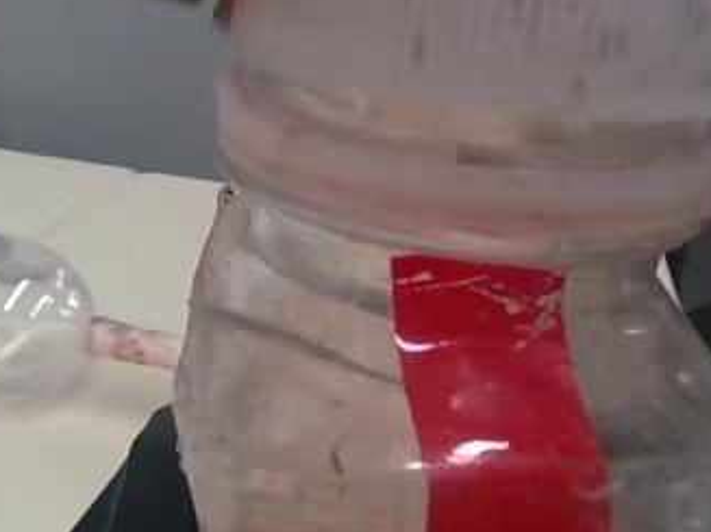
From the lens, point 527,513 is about 0.056m away.
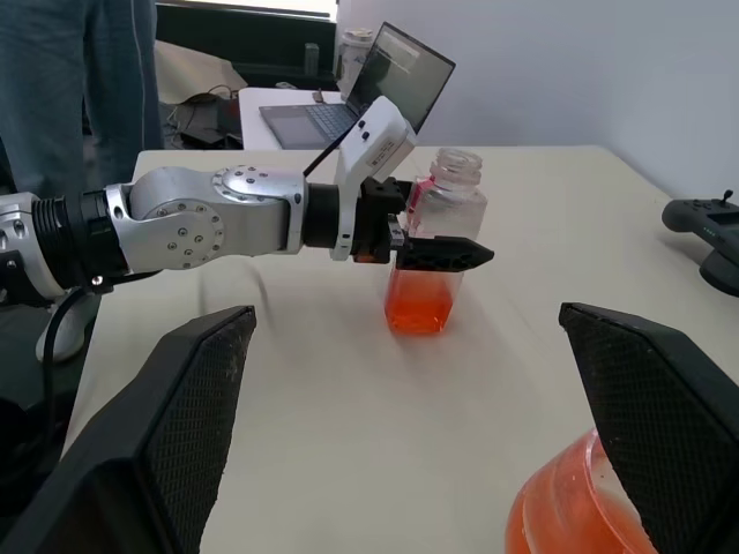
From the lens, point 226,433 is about 0.083m away.
